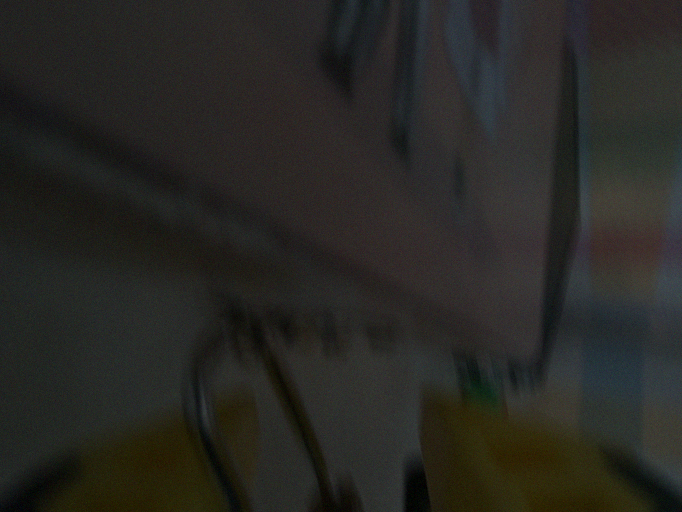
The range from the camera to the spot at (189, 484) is 0.06 m.
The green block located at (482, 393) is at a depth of 0.35 m.
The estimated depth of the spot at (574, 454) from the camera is 0.06 m.
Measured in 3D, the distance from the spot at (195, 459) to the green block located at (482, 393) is 0.33 m.
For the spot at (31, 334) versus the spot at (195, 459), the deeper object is the spot at (31, 334).
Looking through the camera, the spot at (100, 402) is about 0.11 m away.
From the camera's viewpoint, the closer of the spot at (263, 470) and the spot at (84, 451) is the spot at (84, 451).
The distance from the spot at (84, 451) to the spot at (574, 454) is 0.08 m.
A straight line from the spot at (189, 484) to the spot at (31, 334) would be 0.06 m long.
